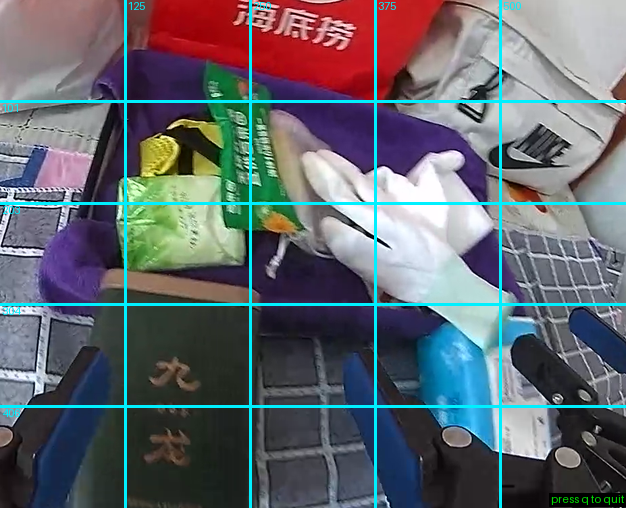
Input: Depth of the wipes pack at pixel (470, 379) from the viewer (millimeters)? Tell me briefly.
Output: Roughly 238 millimeters.
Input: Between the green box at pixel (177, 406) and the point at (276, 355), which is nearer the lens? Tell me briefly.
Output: The green box at pixel (177, 406), it seems.
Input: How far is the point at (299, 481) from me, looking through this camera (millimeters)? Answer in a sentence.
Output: Its depth is about 221 millimeters.
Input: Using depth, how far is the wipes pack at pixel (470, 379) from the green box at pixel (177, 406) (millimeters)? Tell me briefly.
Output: 175 millimeters
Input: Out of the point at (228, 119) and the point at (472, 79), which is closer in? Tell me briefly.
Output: The point at (228, 119), I think.
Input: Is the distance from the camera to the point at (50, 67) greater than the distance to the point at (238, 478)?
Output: Yes
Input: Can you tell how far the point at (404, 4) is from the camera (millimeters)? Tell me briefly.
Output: About 288 millimeters.
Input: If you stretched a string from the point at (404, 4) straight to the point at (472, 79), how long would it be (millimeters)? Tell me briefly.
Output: Looks like 124 millimeters.
